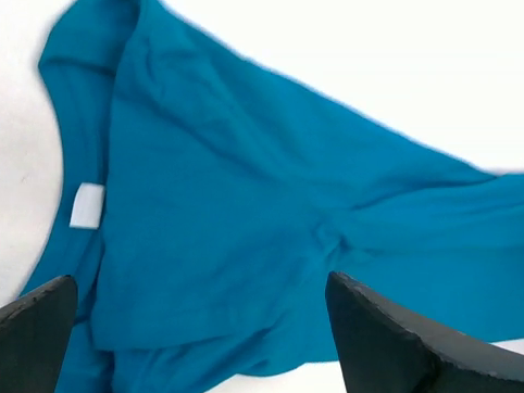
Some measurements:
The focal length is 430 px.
Query: In the picture, is moving to the white label seen at (89, 200) from the centre a move towards or away from the left edge? Format: JSON
Result: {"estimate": "towards"}
Query: Sweeping left in the camera image, does the gripper travel away from or toward the white label seen at (89, 200)? Format: JSON
Result: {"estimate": "toward"}
